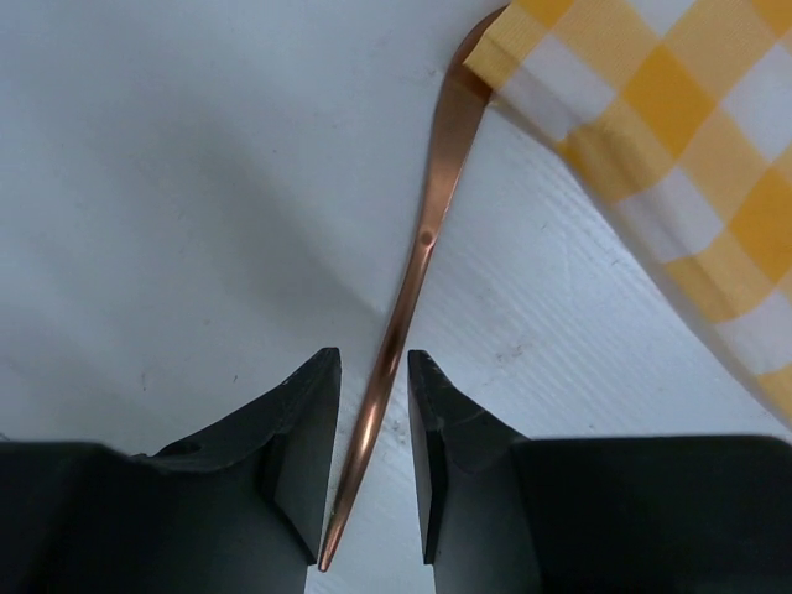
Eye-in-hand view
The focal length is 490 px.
If I push the yellow-checked cloth at [668, 162] from its left side, will it move away from the centre or toward the centre of the photo? Return JSON. -> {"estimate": "away from the centre"}
Drag the yellow-checked cloth at [668, 162] horizontally toward the nearest side edge of the frame. Which of its sides is at the back, right or left? Return JSON. -> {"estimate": "left"}
